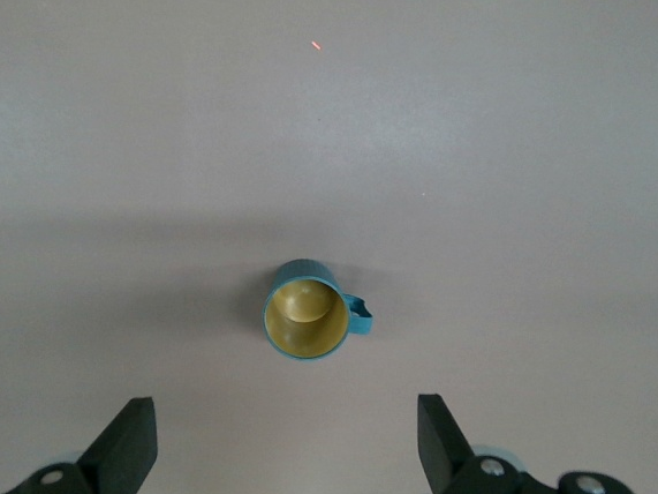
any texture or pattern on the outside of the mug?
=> Yes, the outside appears to have fine vertical ridges.
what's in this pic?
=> A blue mug with a yellow interior sits on a plain light grey surface, with two dark gripper fingers at the bottom of the view.
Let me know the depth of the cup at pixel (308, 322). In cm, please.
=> 50.2
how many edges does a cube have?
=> A cube has 12 edges.
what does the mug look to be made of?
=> Probably glazed ceramic
